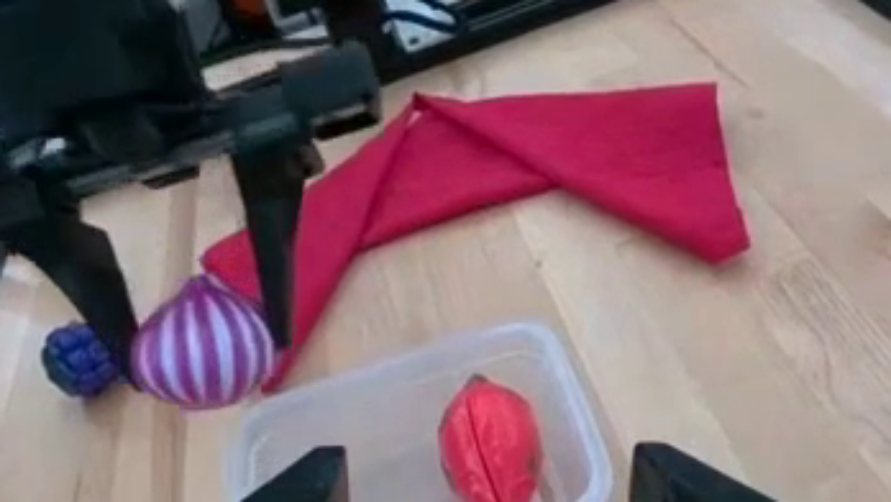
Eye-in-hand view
(1) After turning the image 90 degrees clockwise, is the red fruit @ column 487, row 426 below or above the purple-and-white striped ball?
Solution: below
(2) If you scanned the image starting at its left edge, which would you reach last, the red fruit @ column 487, row 426 or the purple-and-white striped ball?
Solution: the red fruit
(3) Using screen coordinates where y increases downward, is the dy needed to move a cursor from the red fruit @ column 487, row 426 to the purple-and-white striped ball positive or negative?
Solution: negative
(4) Tapping the red cloth @ column 623, row 144 on its right edge sends it which way, toward the centre or away from the centre of the image?
Solution: toward the centre
